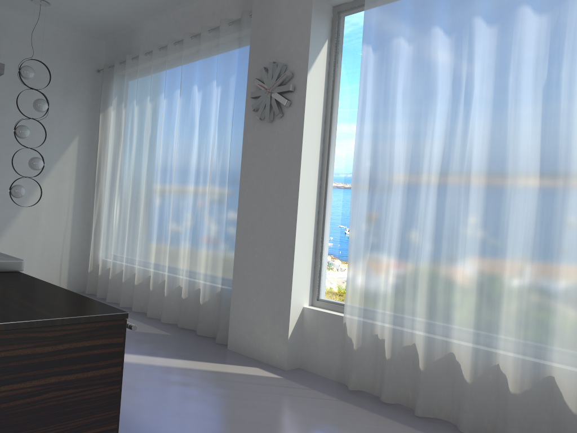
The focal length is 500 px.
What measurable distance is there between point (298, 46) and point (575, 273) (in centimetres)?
265

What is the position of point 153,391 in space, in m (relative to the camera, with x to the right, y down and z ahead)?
(-0.89, 1.16, 3.31)

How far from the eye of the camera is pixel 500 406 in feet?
9.45

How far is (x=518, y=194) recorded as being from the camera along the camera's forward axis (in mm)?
2888

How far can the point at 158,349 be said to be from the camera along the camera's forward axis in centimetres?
431

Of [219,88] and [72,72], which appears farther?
[72,72]

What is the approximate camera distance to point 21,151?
248 inches

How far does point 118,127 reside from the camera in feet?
21.1

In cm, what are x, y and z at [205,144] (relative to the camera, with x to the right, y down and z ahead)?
(-84, -73, 507)

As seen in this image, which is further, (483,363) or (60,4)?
(60,4)

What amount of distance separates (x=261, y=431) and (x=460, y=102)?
7.60ft

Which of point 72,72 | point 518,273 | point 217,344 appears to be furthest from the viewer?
point 72,72

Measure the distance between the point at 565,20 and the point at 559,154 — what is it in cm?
74

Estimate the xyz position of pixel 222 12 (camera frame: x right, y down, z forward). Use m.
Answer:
(-0.67, -2.08, 5.10)

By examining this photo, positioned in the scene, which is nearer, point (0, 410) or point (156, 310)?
point (0, 410)

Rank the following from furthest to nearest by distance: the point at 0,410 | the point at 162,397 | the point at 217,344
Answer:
the point at 217,344 > the point at 162,397 > the point at 0,410

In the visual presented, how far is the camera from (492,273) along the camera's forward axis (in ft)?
9.66

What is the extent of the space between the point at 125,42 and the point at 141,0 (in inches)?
46.3

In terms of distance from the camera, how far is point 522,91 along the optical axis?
9.55 feet

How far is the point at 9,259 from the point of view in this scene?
2.40 meters

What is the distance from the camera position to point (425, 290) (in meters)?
3.20

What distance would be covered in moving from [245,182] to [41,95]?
3.65 m

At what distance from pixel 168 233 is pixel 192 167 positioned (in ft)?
2.72
